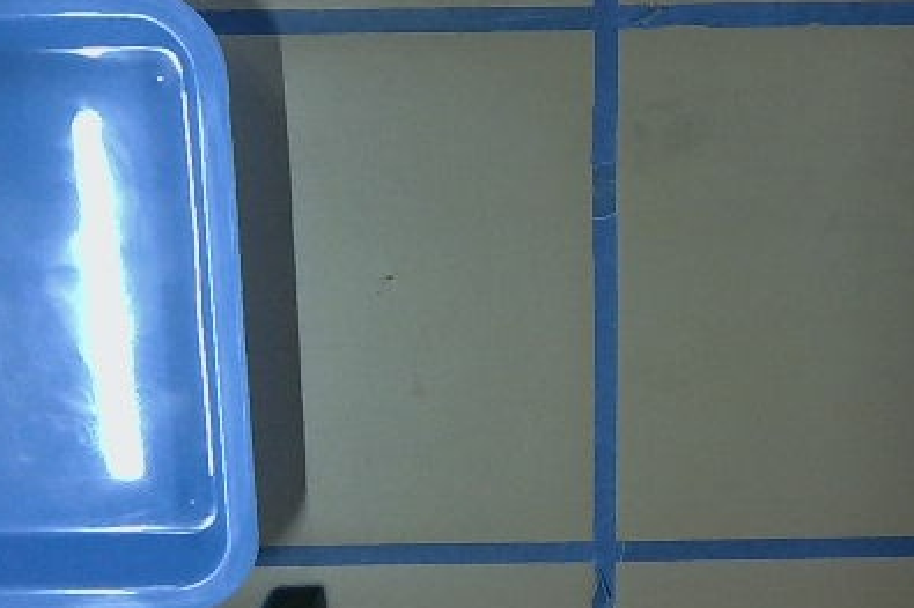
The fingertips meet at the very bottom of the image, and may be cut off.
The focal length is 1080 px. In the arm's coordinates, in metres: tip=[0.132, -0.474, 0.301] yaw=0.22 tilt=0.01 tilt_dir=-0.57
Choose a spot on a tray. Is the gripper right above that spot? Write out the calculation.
Tray: pixel (33, 299)
Going straight down, the gripper lands at: (592, 266)
Gap right in the image ≈ -0.240 m
Gap up in the image ≈ -0.008 m
Image right, in the arm's axes = (cos(yaw), sin(yaw)) = (cos(0.22), sin(0.22)) = (0.976, 0.218)
Image up, in the arm's axes = (-sin(yaw), cos(yaw)) = (-0.218, 0.976)
Move = gap right * image right + gap up * image up = -0.240 * (0.976, 0.218) + (-0.008) * (-0.218, 0.976) = (-0.232, -0.060) m
New position = tip + move = (0.132, -0.474) + (-0.232, -0.060) = (-0.100, -0.534) m
Distance to move = sqrt((-0.232)^2 + (-0.060)^2) = 0.240 m
Lined up (within 0.02 m)? 0.240 >= 0.02, so no
